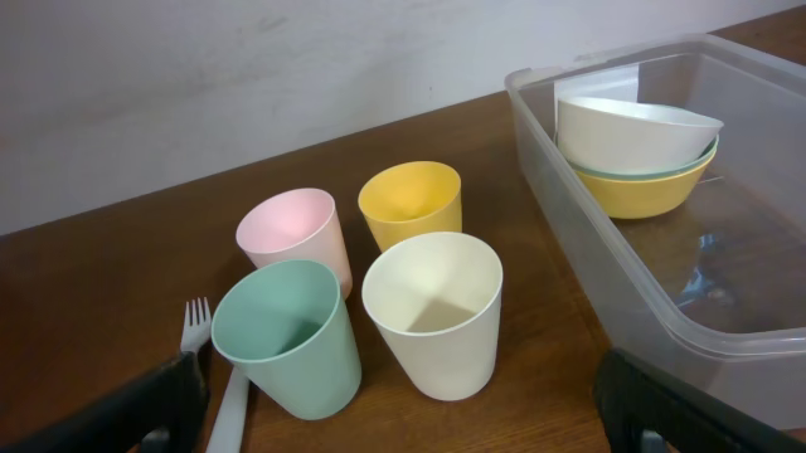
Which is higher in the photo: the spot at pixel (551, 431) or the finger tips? The finger tips
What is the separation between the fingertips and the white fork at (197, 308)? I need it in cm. 34.1
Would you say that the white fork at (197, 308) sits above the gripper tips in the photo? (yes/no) Yes
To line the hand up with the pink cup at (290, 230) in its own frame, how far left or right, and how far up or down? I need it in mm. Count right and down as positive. -96, 80
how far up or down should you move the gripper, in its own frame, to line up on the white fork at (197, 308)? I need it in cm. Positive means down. 16.0
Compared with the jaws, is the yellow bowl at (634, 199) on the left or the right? right
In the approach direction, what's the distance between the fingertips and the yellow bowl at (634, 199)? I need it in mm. 233
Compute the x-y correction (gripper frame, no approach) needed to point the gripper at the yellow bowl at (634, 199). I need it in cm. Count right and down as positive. 18.4, 5.1
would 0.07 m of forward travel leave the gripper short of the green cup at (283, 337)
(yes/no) Yes
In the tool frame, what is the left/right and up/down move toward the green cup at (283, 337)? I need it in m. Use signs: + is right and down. -0.086, 0.126
